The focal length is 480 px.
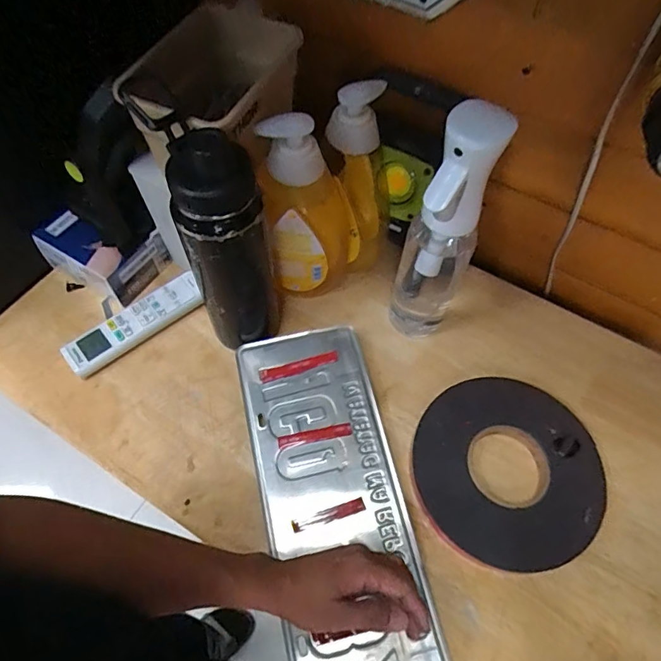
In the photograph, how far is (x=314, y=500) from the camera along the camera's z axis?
1.581ft

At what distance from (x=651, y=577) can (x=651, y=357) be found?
247 mm

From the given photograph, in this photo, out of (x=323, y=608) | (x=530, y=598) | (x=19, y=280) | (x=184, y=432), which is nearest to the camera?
(x=323, y=608)

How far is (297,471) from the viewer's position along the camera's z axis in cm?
49.2

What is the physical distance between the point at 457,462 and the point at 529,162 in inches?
13.63

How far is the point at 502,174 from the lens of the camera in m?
0.575

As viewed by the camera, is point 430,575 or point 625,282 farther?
point 625,282

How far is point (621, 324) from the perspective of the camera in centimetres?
64.2

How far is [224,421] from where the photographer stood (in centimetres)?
52.2

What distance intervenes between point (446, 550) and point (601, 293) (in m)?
0.387

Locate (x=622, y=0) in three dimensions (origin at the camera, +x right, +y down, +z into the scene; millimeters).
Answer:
(244, -276, 404)

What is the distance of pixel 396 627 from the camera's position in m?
0.384

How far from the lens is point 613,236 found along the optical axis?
0.559 meters

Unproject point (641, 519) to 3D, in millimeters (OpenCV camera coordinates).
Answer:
(312, 189, 484)

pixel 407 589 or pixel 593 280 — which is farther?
pixel 593 280

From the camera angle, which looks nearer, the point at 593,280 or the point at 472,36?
the point at 472,36

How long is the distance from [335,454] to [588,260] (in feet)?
1.292

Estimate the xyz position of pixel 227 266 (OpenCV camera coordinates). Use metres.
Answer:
(-0.119, -0.074, 0.556)

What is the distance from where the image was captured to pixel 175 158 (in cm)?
37.8

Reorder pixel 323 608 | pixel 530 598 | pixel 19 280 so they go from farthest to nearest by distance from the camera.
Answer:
pixel 19 280 → pixel 530 598 → pixel 323 608

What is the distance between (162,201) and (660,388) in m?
0.593

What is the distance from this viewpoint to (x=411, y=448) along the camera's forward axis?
0.517 metres

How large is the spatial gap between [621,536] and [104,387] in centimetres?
56.1
